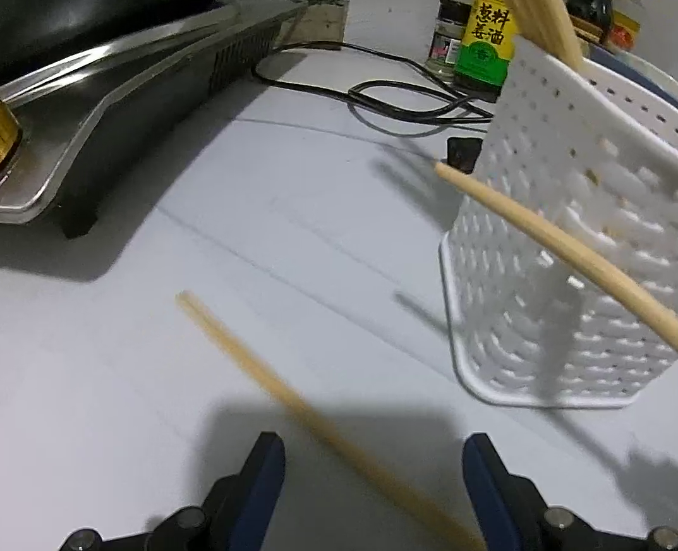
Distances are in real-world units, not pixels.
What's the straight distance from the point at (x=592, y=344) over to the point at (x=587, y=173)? 5.7 cm
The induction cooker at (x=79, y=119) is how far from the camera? 13.1 cm
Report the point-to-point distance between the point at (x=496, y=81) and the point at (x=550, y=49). 33.3 cm
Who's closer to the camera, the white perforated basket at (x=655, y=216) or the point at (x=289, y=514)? The white perforated basket at (x=655, y=216)
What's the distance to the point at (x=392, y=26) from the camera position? 45.2 cm
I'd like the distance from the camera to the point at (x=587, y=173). 7.6 cm
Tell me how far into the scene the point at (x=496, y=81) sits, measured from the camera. 36.8 cm
